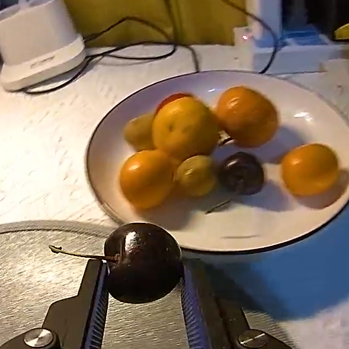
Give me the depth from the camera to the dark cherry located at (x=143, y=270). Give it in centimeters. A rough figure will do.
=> About 11 cm.
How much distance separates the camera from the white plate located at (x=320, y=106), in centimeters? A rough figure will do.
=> About 24 cm.
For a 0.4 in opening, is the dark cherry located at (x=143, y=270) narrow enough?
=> No.
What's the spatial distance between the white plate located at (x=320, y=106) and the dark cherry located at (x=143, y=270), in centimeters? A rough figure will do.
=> About 20 cm.
